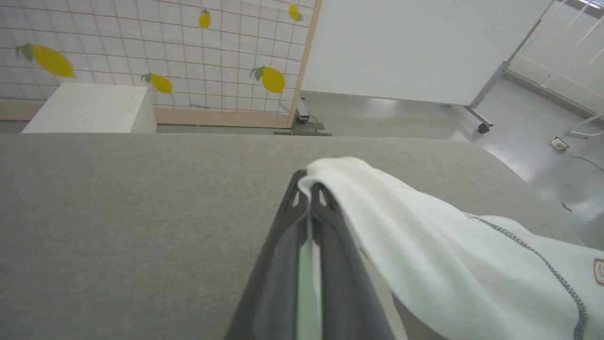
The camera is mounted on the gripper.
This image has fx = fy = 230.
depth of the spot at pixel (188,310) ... 153 mm
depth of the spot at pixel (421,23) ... 923 mm
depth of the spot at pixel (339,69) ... 994 mm
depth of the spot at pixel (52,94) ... 637 mm
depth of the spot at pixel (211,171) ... 247 mm
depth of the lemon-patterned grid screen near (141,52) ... 620 mm
